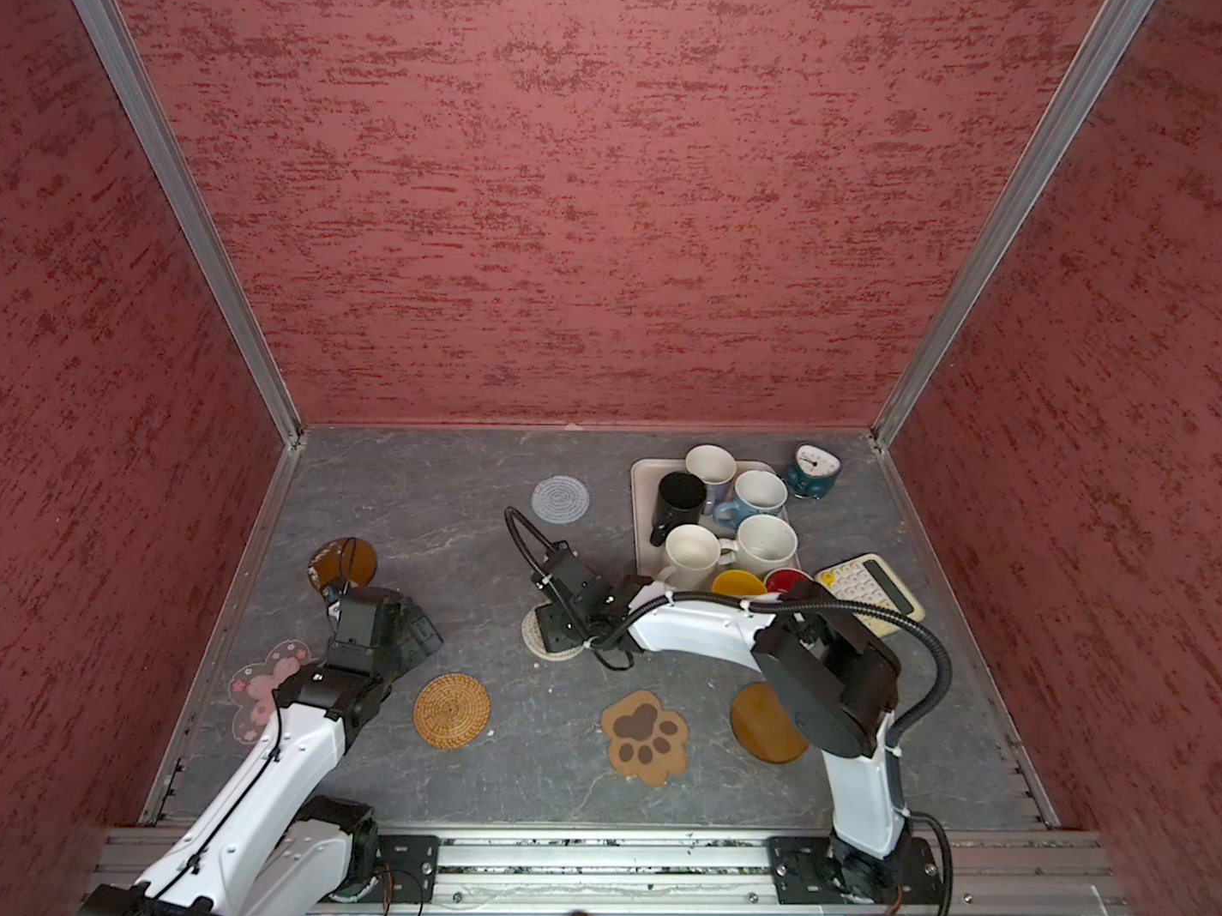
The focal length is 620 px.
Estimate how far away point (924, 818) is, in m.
0.678
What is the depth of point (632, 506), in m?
1.104
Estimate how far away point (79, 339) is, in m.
0.727
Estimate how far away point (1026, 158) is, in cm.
85.5
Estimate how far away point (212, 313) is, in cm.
100.9
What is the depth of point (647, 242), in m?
0.951
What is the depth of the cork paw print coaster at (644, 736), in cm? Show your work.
Real span ≈ 12.2 cm
Opposite edges: (644, 690), (644, 782)
Apparent span = 782 - 690 = 92 px
Distance = focal length × real span / apparent span = 620 × 12.2 / 92 = 82.2 cm
